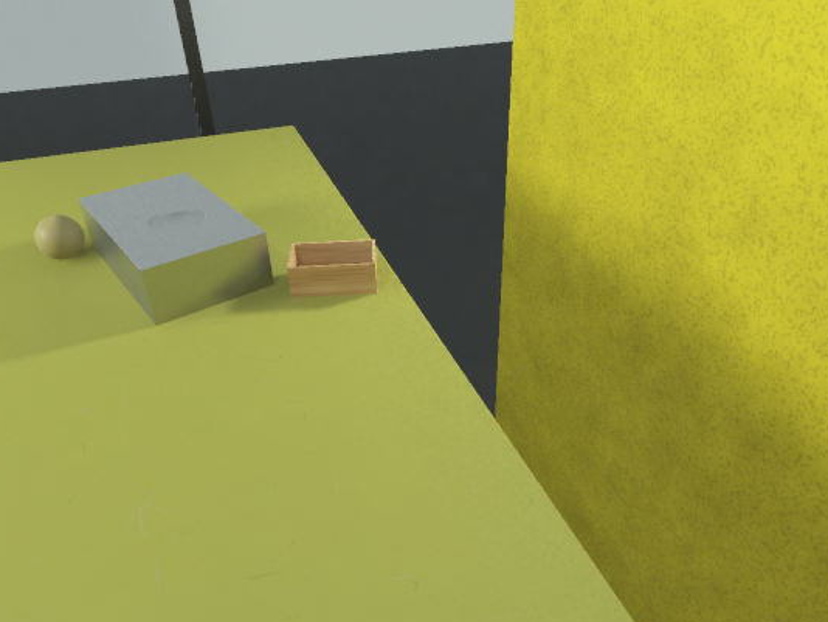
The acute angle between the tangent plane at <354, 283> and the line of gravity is 0 degrees.
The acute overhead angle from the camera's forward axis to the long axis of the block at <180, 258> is 35 degrees.
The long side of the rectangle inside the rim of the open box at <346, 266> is 2.6 in.
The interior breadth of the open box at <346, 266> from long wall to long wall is 1.6 in.
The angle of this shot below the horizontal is 32 degrees.
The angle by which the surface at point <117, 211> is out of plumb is 90 degrees.
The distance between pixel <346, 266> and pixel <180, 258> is 4.9 in.
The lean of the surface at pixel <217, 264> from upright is 0 degrees.
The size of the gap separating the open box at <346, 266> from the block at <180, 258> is 0.6 in.
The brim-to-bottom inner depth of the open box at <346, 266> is 1.0 in.
